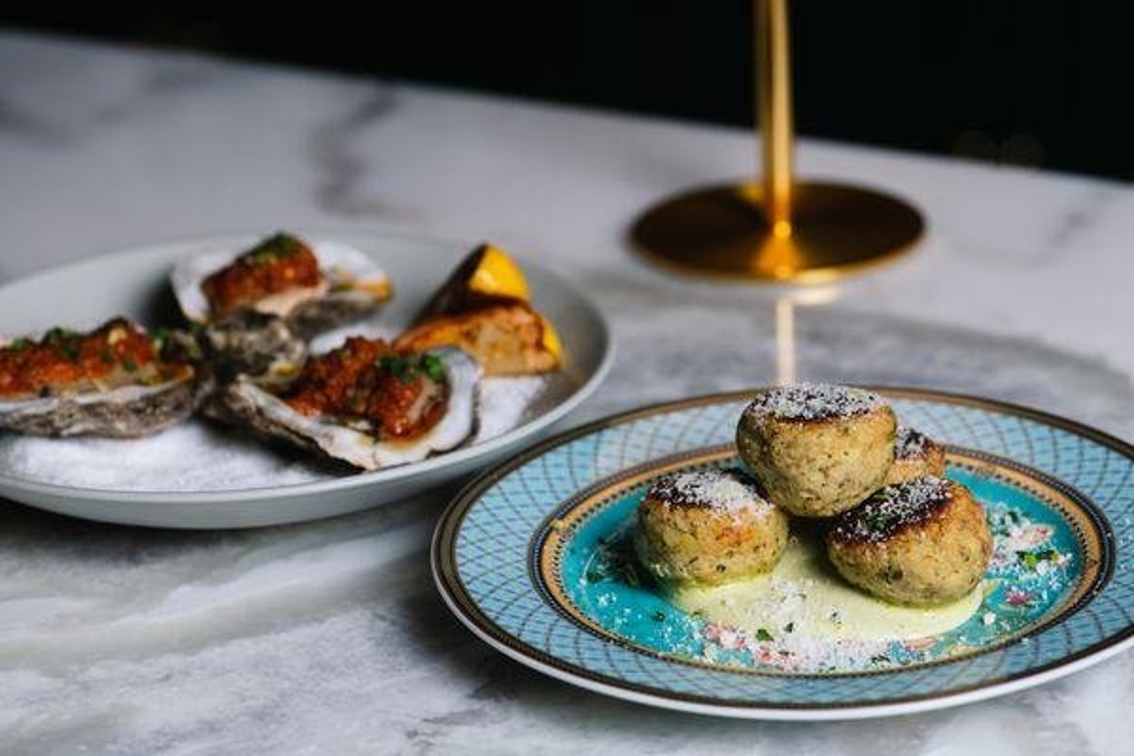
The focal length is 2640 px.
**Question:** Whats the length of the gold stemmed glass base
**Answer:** 11.6 centimeters.

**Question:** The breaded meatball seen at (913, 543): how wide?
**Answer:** Maybe 4.4 centimeters.

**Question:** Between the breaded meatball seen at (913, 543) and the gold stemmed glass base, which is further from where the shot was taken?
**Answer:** the gold stemmed glass base

